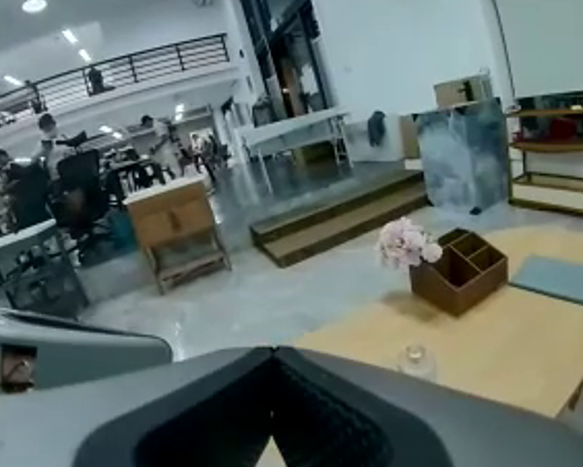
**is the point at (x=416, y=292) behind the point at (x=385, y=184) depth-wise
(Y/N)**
N

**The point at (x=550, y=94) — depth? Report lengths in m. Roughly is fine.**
Its depth is about 1.7 metres.

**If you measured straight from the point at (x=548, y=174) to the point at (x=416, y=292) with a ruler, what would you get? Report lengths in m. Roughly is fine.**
My estimate is 1.9 metres.

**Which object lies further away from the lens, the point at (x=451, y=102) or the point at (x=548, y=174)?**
Farther: the point at (x=451, y=102)

